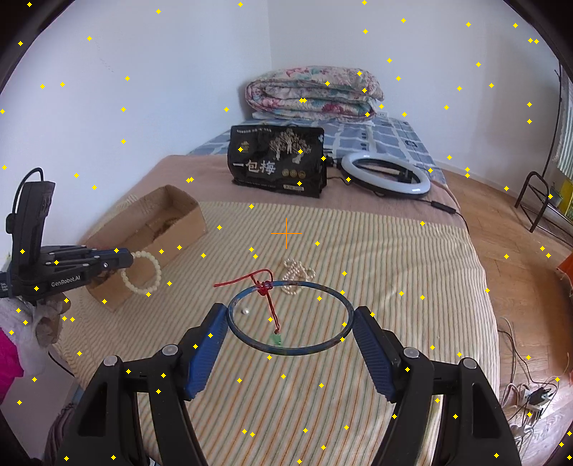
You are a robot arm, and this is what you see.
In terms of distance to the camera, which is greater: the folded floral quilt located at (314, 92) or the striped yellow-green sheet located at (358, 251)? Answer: The folded floral quilt
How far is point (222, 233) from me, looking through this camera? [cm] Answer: About 40.3 cm
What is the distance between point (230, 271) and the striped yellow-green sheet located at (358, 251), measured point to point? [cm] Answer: About 20.8 cm
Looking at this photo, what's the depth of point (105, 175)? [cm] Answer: About 48.7 cm
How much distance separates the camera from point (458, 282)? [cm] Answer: About 28.7 cm
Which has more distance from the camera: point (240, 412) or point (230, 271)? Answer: Point (230, 271)
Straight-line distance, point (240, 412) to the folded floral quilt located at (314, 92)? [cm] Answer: About 126.9 cm
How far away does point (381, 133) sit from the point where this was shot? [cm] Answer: About 90.7 cm
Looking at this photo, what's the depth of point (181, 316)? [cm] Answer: About 28.3 cm
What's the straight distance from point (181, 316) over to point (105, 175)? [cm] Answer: About 56.8 cm
